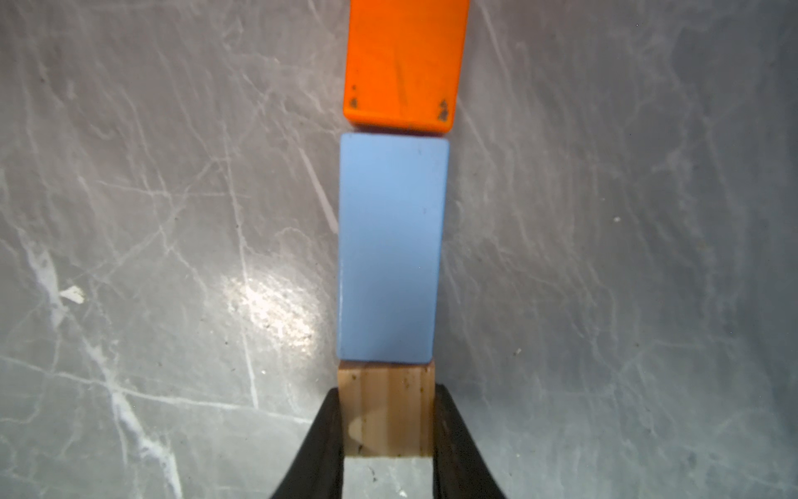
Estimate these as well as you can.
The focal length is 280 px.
Query: Measured only along the gripper's pointing direction, how far away from the fingertips is the orange block near (405, 35)? [cm] A rough figure will do. Answer in a sentence.
Result: Along the tool axis, the orange block near (405, 35) sits beyond the tool tip by 2 cm.
Query: distance from camera to the small wood block near (386, 394)? [cm] A rough figure will do. Answer in a sentence.
Result: The photo places the small wood block near (386, 394) at a depth of 8 cm.
Query: how far the light blue block near (392, 196) from gripper fingers
[cm] A rough figure will do. Answer in a sentence.
Result: The distance from the fingertips to the light blue block near (392, 196) is 7 cm.
Query: Distance and direction, both horizontal and vertical, from the gripper's aim to the orange block near (405, 35)? [cm] A rough figure will do. Answer in a sentence.
Result: The gripper is lined up with the orange block near (405, 35) once it moves 0 cm to the right and 10 cm up.
